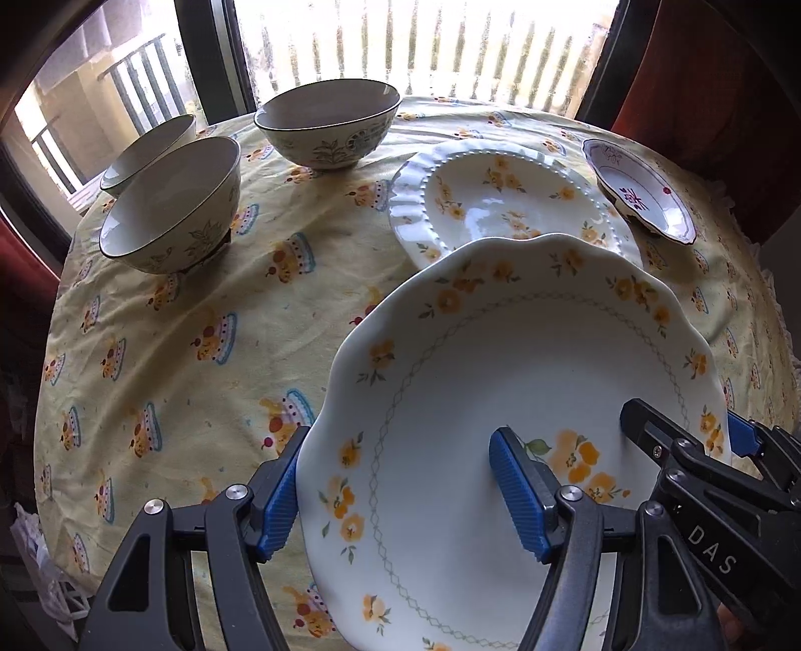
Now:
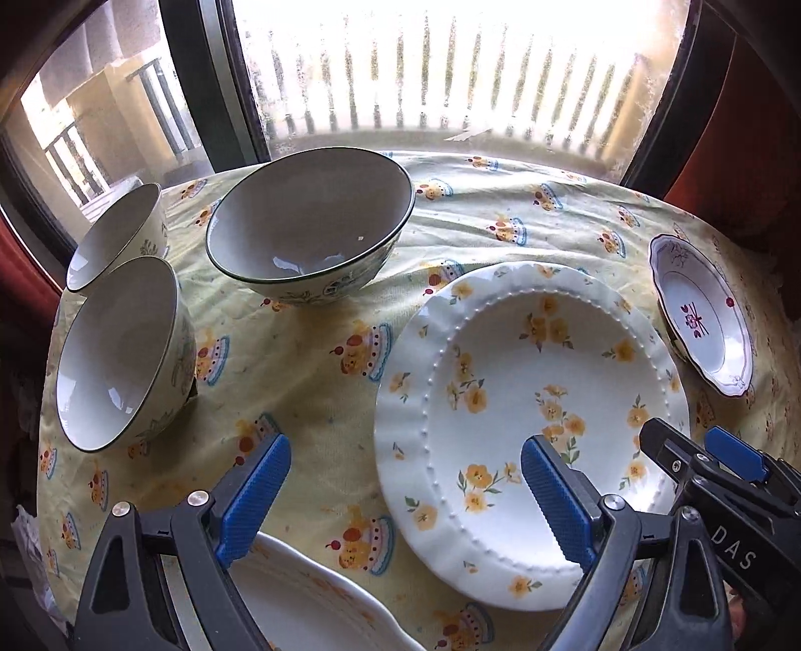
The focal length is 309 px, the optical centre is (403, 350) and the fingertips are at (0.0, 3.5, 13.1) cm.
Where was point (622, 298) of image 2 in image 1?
[557, 162]
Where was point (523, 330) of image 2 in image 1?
[485, 178]
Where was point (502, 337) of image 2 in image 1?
[469, 181]
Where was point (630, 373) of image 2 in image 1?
[573, 208]
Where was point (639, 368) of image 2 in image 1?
[580, 204]
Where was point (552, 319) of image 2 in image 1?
[506, 174]
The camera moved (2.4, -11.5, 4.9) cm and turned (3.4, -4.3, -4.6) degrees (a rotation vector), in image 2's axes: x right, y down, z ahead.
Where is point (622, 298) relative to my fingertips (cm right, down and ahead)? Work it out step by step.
Same point in image 1: (557, 162)
Lens distortion: too large to triangulate
Estimated depth ~ 17.2 cm
Right of the camera ~ 15.1 cm
Down from the camera ~ -3.6 cm
Offset = (right, down, depth) - fingertips = (15.1, -3.6, 17.2) - (0.0, 3.5, 13.1) = (15.1, -7.1, 4.1) cm
If I closed now, would that point be between the fingertips? no
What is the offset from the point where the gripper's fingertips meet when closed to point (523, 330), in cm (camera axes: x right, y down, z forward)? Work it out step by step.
Same point in image 1: (485, 178)
Lens distortion: too large to triangulate
Estimated depth ~ 18.2 cm
Right of the camera ~ 7.5 cm
Down from the camera ~ -1.2 cm
Offset = (right, down, depth) - fingertips = (7.5, -1.2, 18.2) - (0.0, 3.5, 13.1) = (7.5, -4.7, 5.1) cm
If I closed now, would that point be between the fingertips? no
